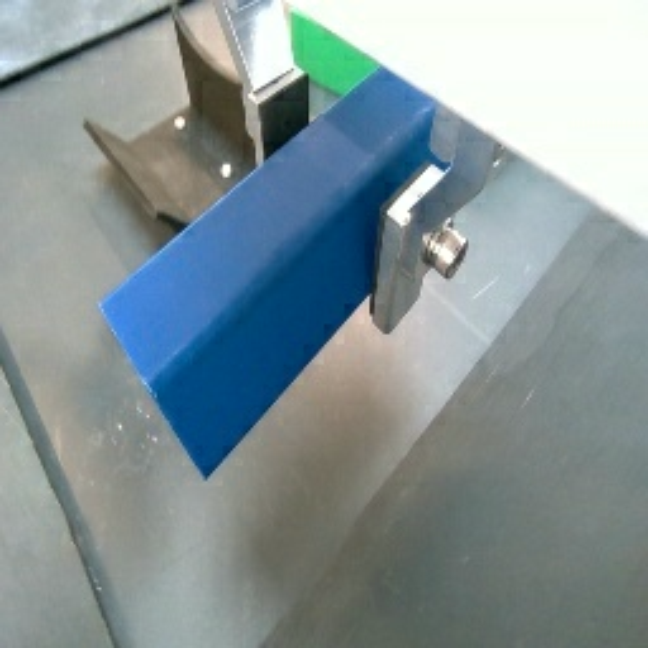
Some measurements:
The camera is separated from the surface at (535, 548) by 139 mm.
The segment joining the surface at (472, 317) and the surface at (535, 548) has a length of 157 mm.
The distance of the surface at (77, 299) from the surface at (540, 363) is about 311 mm.
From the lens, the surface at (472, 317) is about 279 mm away.
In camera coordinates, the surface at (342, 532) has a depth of 214 mm.
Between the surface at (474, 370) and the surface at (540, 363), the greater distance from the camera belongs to the surface at (474, 370).
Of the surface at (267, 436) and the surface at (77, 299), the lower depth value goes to the surface at (267, 436).
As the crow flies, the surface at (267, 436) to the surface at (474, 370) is 133 mm.
